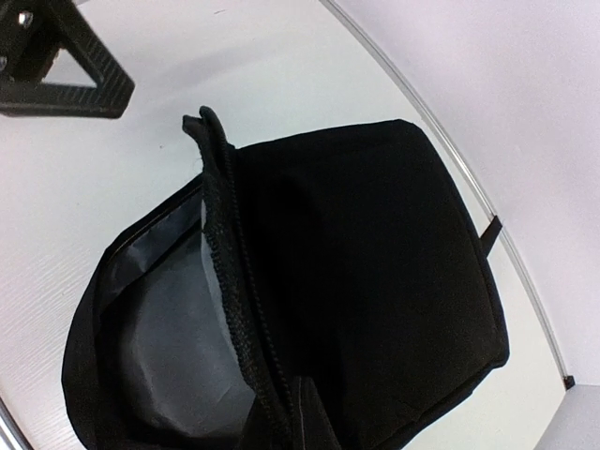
Camera distance of the spot at pixel (447, 293)?
27.6 cm
What's the depth to the spot at pixel (52, 435)?
23.3 cm
How far away does the spot at pixel (431, 110) sit from the point where this was shot?
50.4 cm
What is the depth value of the spot at pixel (59, 38)?
12.6 cm
